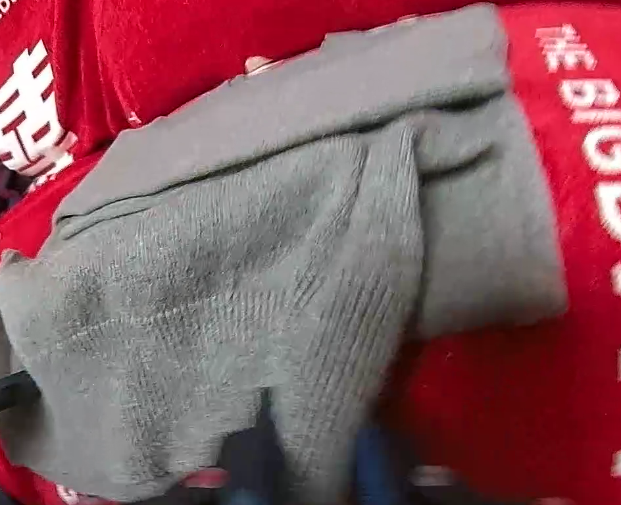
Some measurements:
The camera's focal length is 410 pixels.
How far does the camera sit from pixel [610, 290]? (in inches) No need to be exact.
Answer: About 4 in.
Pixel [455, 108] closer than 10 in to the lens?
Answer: Yes.
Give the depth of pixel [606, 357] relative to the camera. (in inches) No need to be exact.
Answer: About 4 in.
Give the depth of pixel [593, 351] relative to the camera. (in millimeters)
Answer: About 99 mm.
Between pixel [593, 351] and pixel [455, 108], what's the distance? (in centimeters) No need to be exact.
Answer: About 12 cm.
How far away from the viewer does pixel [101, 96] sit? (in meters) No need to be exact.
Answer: About 0.58 m.
